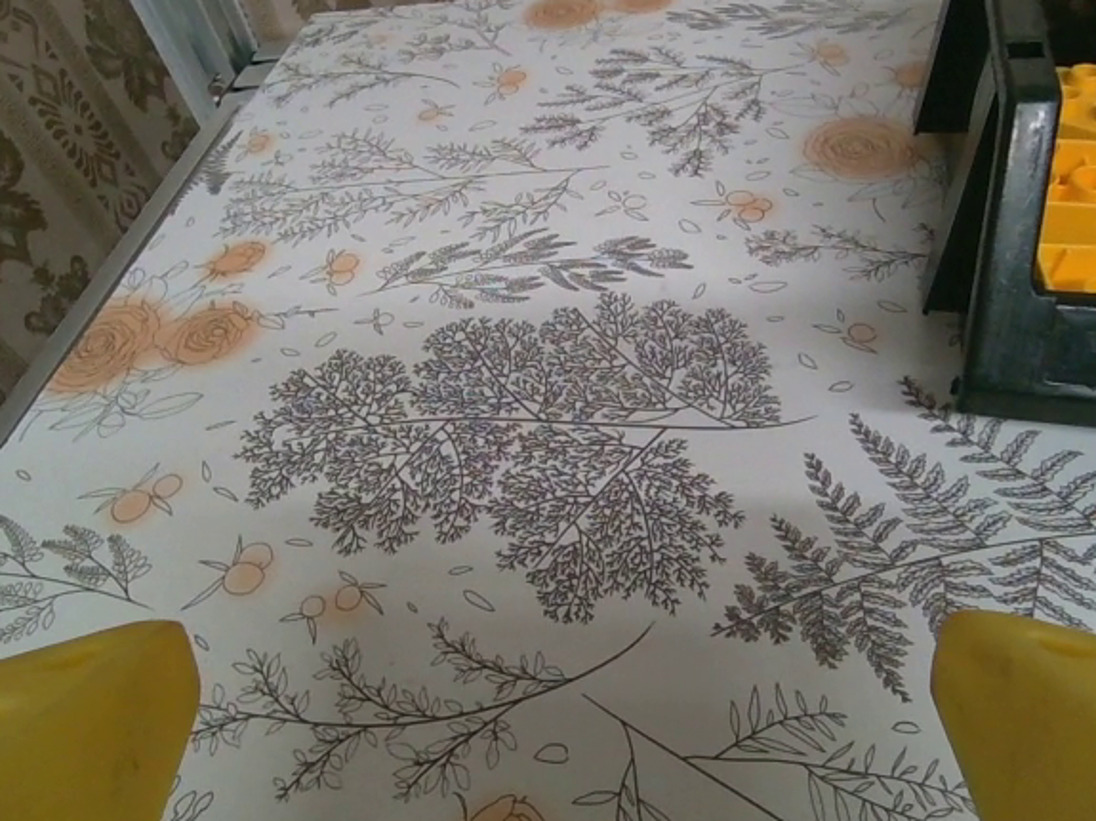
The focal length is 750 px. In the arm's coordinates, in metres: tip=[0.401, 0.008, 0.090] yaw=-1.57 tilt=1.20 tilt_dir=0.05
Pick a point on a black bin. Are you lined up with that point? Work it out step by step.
Black bin: pixel (999, 206)
Where the gripper would land if lowered straight down: (609, 799)
Error right in the picture ≈ 0.092 m
Error up in the picture ≈ 0.091 m
Picture right, in the arm's axes = (cos(yaw), sin(yaw)) = (cos(-1.57), sin(-1.57)) = (0.001, -1.000)
Picture up, in the arm's axes = (-sin(yaw), cos(yaw)) = (1.000, 0.001)
Move = error right · picture right + error up · picture up = 0.092 · (0.001, -1.000) + 0.091 · (1.000, 0.001) = (0.091, -0.092) m
Target = tip + move = (0.401, 0.008) + (0.091, -0.092) = (0.492, -0.084) m
Length of the move = √(0.091² + (-0.092)²) = 0.129 m
Lined up (within 0.02 m)? 0.129 ≥ 0.02, so no
